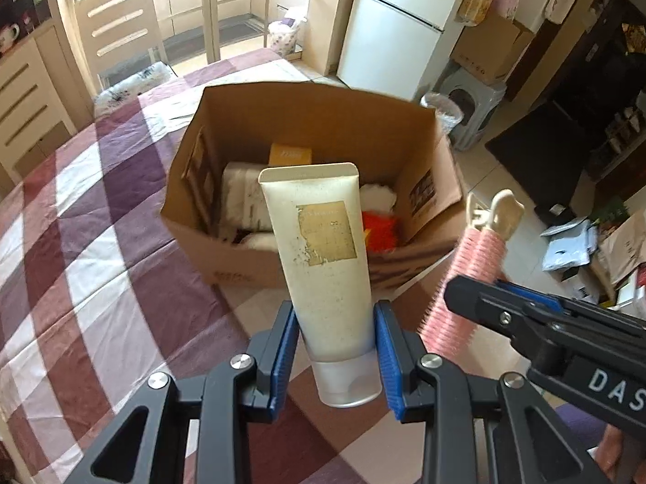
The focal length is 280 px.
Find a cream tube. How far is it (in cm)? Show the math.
Position in the image: (326, 268)
Edges: (288, 290), (369, 281)
Apparent size = sqrt((369 - 288)**2 + (290 - 281)**2) = 81 px
Physical size ~ 3.3 cm
Distance from the camera = focal length * physical size / apparent size = 280 * 3.3 / 81 = 11.4 cm
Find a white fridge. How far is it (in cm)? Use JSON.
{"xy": [403, 8], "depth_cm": 98.7}
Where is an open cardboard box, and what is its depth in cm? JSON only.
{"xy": [307, 113], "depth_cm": 25.4}
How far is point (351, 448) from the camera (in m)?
0.248
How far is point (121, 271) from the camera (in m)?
0.280
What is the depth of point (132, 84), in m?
0.818
